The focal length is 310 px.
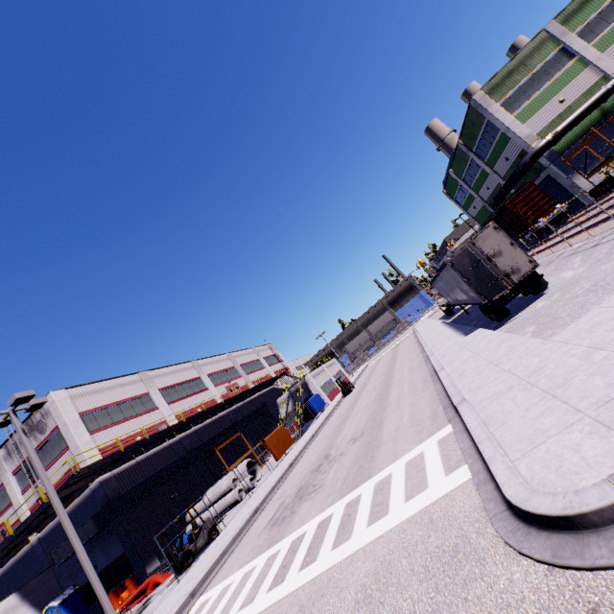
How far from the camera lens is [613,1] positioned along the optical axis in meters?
27.3

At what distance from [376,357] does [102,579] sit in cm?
5154

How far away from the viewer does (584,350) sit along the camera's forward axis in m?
6.08

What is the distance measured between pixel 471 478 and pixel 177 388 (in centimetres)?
3369

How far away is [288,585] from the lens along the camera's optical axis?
6.96 metres

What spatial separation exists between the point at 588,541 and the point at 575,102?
38.9 metres

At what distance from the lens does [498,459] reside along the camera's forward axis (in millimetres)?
4996

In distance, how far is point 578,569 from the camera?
3066 millimetres

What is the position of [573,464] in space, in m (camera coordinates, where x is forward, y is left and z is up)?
(3.87, -3.35, -1.99)

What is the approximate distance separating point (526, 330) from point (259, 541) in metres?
12.6

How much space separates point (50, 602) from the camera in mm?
20703

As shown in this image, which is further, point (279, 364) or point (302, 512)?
point (279, 364)

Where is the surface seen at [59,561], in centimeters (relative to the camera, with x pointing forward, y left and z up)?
(2089, 1688, -1733)

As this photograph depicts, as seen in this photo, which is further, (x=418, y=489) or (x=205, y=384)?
(x=205, y=384)

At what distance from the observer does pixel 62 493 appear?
19484 millimetres

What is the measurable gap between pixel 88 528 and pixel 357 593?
23.5 m

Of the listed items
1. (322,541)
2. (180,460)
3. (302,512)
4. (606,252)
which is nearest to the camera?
(322,541)

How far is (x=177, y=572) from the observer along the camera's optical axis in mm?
15562

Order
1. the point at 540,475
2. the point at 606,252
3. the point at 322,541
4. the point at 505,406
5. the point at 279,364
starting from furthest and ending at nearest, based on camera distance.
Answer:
1. the point at 279,364
2. the point at 606,252
3. the point at 322,541
4. the point at 505,406
5. the point at 540,475

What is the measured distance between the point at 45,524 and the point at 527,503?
32.7m

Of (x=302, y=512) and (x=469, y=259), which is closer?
(x=302, y=512)

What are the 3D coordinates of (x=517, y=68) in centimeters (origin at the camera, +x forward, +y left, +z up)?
(2938, -2015, 2281)

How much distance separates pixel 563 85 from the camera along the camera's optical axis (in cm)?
2820
